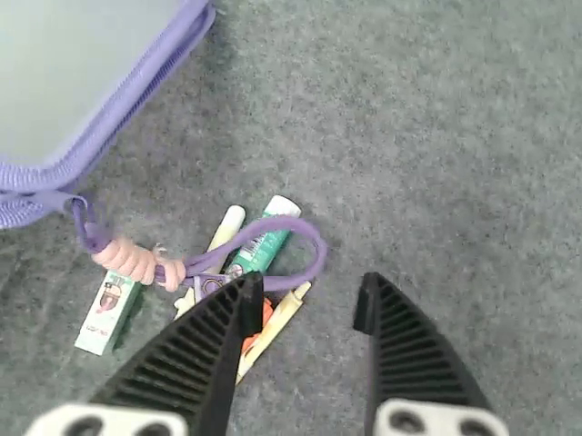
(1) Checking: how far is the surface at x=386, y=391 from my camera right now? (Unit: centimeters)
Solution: 8.3 cm
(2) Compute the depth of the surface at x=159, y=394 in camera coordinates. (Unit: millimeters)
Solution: 81 mm
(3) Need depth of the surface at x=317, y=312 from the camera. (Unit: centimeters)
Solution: 24.6 cm
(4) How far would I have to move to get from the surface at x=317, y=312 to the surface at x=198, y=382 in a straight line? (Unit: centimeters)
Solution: 16.6 cm
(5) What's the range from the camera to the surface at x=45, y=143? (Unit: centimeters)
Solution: 24.5 cm
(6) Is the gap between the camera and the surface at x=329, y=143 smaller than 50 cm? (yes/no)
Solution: yes
